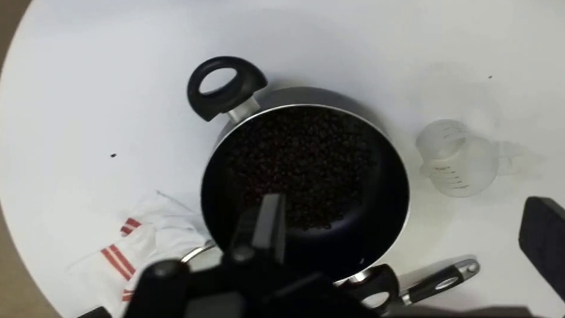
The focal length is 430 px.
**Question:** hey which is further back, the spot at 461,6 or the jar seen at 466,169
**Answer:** I think the jar seen at 466,169.

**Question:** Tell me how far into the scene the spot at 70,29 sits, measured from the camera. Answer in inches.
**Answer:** I'd say 21.2 inches.

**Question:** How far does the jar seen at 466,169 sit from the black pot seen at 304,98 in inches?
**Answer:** Just about 10.8 inches.

